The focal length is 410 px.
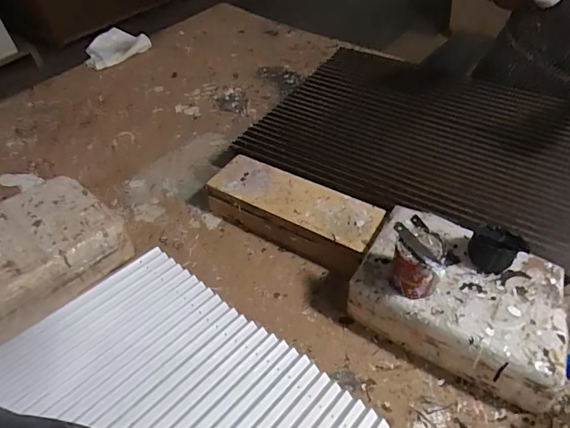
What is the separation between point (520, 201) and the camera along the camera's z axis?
67.1 centimetres

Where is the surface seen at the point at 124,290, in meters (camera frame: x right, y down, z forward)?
(-0.217, 0.104, 0.562)

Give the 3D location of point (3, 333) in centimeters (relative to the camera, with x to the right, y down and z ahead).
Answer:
(-38.5, 16.3, 57.3)

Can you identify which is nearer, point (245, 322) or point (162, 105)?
point (245, 322)

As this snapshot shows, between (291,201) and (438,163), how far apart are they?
27.5 centimetres

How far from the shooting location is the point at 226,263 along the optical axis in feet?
2.307

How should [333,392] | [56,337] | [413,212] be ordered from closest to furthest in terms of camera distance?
[333,392]
[56,337]
[413,212]

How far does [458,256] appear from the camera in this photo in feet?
1.897

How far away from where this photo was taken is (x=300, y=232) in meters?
0.683

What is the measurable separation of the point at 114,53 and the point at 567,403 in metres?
1.060

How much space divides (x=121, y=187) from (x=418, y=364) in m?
0.608

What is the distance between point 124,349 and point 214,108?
1.850 ft

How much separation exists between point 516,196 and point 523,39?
0.340m

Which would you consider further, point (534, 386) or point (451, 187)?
point (451, 187)

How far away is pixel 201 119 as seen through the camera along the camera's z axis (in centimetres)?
89.3

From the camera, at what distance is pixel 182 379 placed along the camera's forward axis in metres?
0.484

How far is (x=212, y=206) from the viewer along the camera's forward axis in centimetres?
75.9

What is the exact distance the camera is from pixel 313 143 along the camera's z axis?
0.785 meters

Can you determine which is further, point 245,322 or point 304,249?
point 304,249

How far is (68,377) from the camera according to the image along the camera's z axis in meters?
0.478

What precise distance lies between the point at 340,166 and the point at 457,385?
399 mm

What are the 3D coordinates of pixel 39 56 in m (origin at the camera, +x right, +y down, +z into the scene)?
(-1.002, -0.641, 1.708)

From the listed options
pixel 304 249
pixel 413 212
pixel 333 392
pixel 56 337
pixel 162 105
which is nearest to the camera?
pixel 333 392
